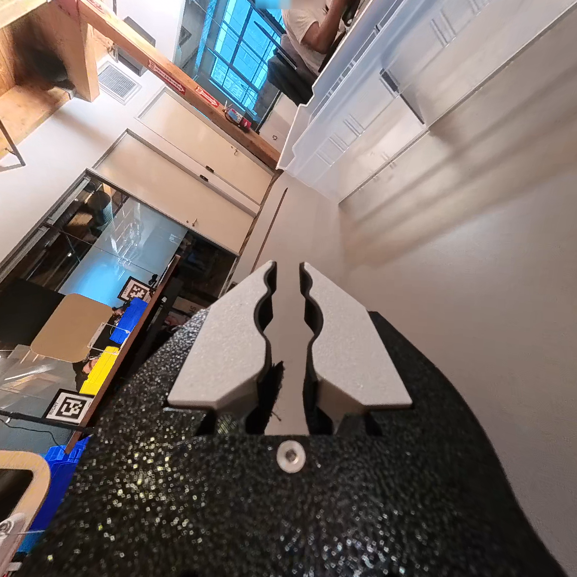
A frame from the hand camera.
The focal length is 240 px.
<question>The bare counter located at (468, 312) vs the spot at pixel (188, 201): is the first one nearer the camera? Yes or no?</question>
<answer>yes</answer>
<question>What's the z-distance of the spot at pixel (398, 161) from the camera? Give it in centimetres. Round it. Just the number.</question>
<answer>28</answer>
<question>What is the distance between the camera and the spot at pixel (208, 235)? Give it in centimetres. Round it. Just the number.</question>
<answer>420</answer>
<question>Straight-line distance, the bare counter located at (468, 312) to the spot at pixel (523, 494)? Give it in centimetres. Round it. Just the number.</question>
<answer>8</answer>
<question>How far into the scene is the spot at pixel (177, 115), counting from the camera? Give it in centimetres. Round it. Just the number.</question>
<answer>431</answer>
<question>Please give distance of the spot at pixel (398, 161) from the spot at pixel (177, 115). Give it in centimetres. Round it. Just the number.</question>
<answer>540</answer>
<question>Estimate depth: the spot at pixel (484, 269). Give it in centimetres. Round it. Just the number.</question>
<answer>15</answer>
